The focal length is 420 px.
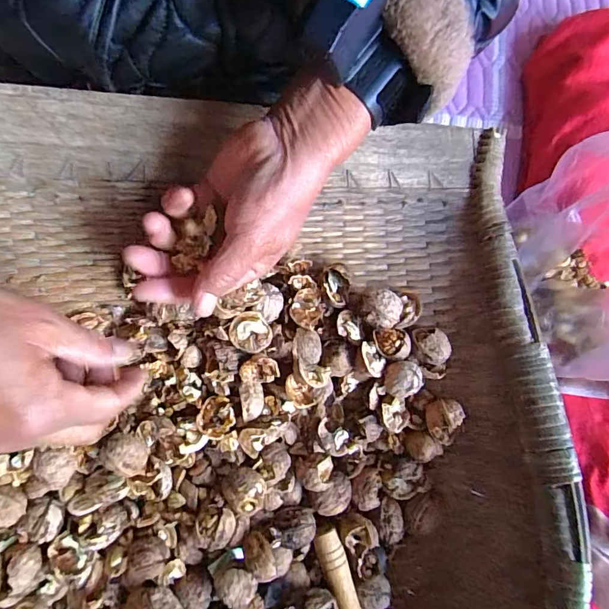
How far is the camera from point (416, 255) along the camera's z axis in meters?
0.368

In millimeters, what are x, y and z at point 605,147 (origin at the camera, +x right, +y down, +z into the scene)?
(223, -117, 309)

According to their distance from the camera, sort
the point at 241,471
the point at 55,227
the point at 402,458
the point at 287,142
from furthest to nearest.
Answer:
the point at 402,458 → the point at 241,471 → the point at 55,227 → the point at 287,142

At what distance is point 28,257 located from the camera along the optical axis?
0.281 metres

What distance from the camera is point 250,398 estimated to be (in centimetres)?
31.6

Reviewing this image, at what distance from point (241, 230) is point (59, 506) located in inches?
9.52

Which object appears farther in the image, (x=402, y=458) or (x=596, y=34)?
(x=596, y=34)

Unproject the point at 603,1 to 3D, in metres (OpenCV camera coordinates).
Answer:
(0.399, -0.404, 0.554)

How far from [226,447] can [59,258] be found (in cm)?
18.4

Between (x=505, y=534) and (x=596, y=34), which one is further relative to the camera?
(x=596, y=34)

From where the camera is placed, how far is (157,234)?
0.245m

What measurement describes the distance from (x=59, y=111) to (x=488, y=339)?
355 millimetres

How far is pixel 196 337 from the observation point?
0.322m

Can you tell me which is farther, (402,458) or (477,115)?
(477,115)

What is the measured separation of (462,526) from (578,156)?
323 millimetres

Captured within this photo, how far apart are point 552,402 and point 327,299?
0.189m

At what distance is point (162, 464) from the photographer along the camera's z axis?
1.045 feet

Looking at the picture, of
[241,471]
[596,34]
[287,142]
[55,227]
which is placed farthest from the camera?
[596,34]

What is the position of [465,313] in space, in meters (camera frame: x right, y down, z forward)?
(0.138, 0.008, 0.358)

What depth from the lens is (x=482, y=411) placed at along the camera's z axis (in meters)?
0.355

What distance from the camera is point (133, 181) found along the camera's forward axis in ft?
0.929

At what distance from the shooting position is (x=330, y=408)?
36.4 centimetres

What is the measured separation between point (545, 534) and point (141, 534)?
30.6 cm
